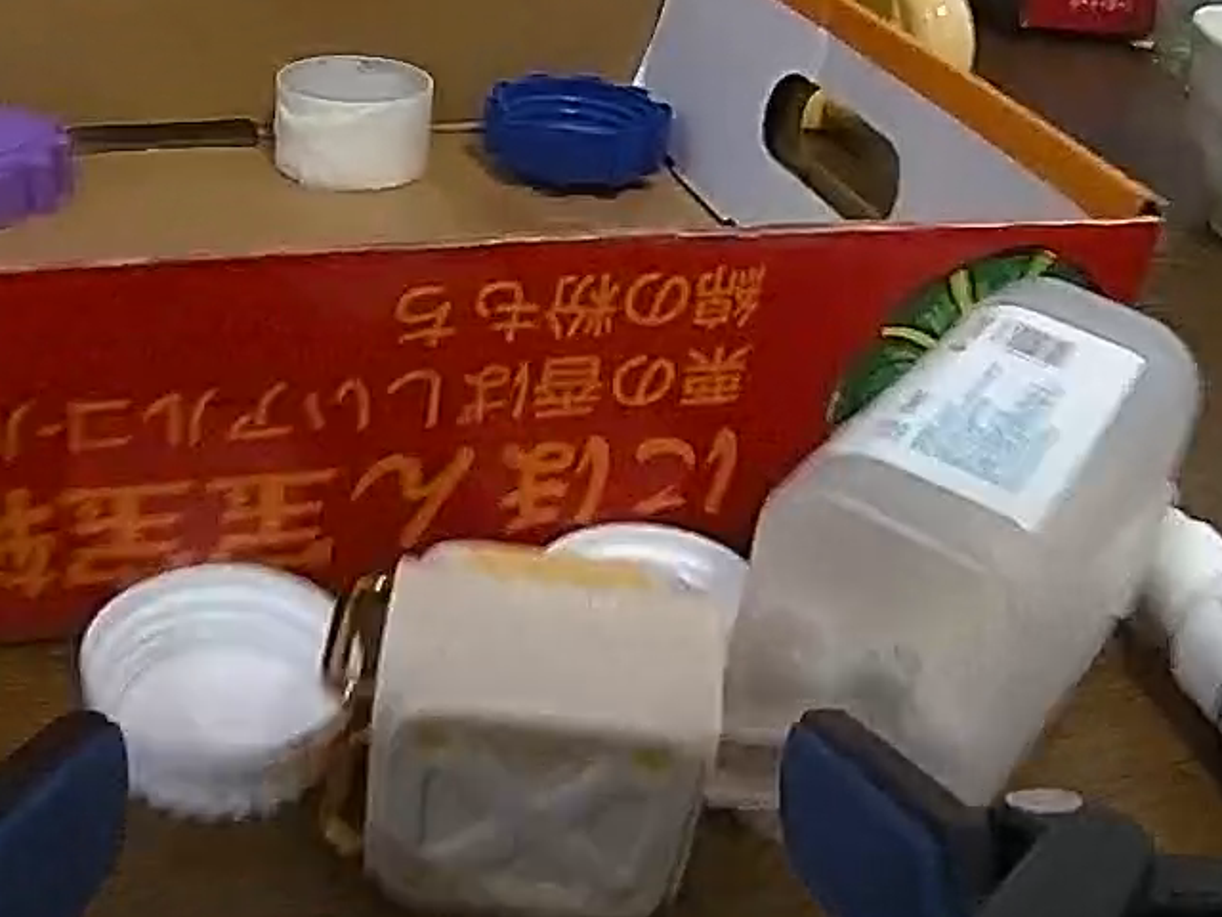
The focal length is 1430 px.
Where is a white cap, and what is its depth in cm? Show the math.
Pixel: (352, 119)
Edge pixels: (270, 120), (432, 127)
Size in the image = √((432 - 270)² + (127 - 120)²) = 162 px
Actual size ≈ 4.5 cm
Depth = focal length · actual size / size in the image = 1430 · 4.5 / 162 = 39.7 cm
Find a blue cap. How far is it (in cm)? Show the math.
Pixel: (575, 125)
Edge pixels: (479, 130), (670, 139)
Size in the image = √((670 - 479)² + (139 - 130)²) = 191 px
Actual size ≈ 5.5 cm
Depth = focal length · actual size / size in the image = 1430 · 5.5 / 191 = 41.2 cm
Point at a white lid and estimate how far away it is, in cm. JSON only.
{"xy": [212, 682], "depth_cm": 19.8}
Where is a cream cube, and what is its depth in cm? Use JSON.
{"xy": [533, 765], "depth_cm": 17.0}
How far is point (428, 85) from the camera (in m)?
0.403
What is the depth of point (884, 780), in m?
0.122
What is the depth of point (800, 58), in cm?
36.5
